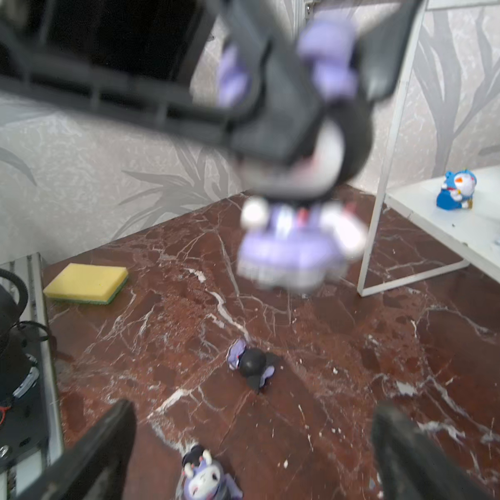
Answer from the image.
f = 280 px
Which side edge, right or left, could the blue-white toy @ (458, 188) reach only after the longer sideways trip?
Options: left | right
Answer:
left
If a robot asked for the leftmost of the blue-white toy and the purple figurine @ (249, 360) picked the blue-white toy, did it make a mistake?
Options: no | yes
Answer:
yes
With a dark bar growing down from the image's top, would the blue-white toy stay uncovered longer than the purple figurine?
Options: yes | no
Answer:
no
